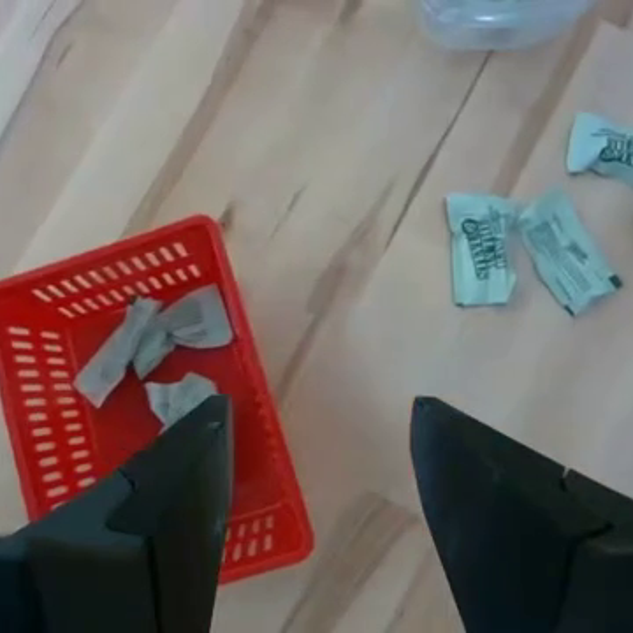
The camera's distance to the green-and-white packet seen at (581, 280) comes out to 11 in.
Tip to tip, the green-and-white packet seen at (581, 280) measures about 2 in.
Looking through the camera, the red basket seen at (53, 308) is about 11 in away.
